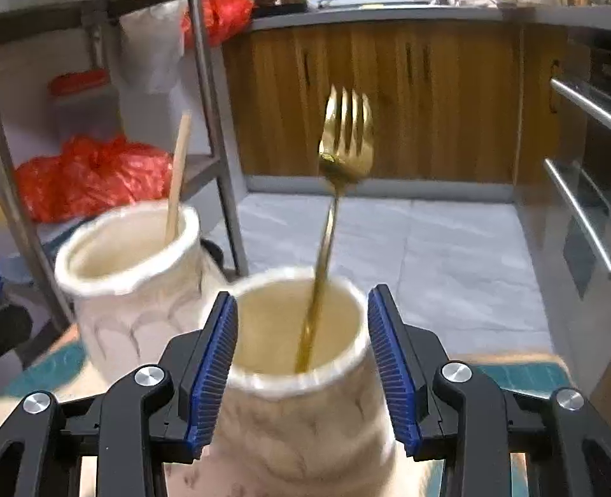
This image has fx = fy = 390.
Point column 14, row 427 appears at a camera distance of 5.6 centimeters.
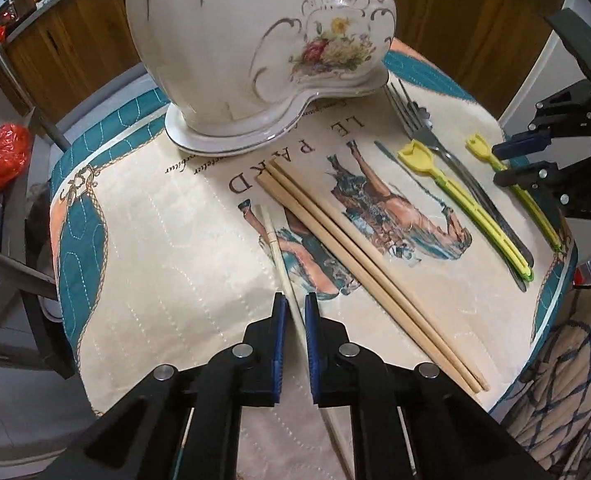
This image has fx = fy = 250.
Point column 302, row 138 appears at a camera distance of 16.8 centimeters.
